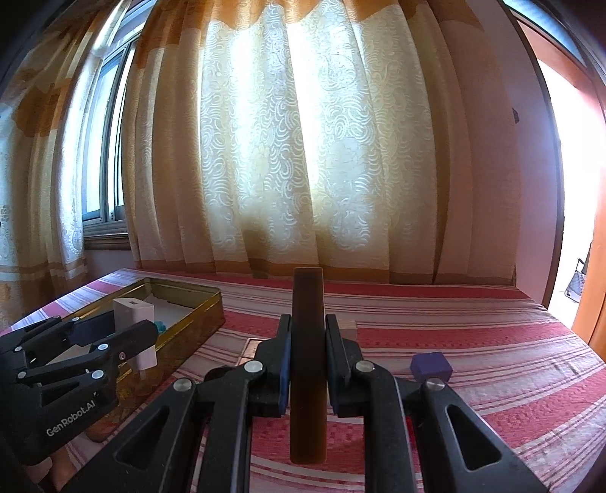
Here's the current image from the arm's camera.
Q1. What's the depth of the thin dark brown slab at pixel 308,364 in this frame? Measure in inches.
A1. 4 inches

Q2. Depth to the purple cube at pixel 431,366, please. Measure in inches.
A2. 8 inches

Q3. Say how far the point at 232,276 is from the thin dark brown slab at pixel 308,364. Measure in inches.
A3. 19 inches

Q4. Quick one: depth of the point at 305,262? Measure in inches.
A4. 20 inches

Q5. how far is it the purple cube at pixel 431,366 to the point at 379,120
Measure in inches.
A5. 18 inches

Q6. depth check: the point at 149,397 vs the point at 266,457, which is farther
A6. The point at 149,397

